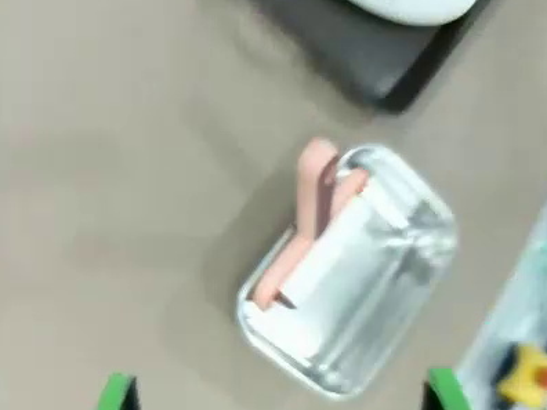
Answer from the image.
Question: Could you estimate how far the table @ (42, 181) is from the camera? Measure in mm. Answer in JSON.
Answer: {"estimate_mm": 361}

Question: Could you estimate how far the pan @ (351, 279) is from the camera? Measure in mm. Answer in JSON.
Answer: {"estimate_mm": 435}

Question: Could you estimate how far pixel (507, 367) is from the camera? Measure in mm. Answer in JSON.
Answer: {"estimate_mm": 665}

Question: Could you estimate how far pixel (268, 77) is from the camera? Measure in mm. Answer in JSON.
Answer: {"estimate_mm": 429}

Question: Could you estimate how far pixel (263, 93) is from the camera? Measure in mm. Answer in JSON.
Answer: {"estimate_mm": 426}

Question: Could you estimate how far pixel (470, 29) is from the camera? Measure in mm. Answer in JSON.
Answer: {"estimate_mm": 513}

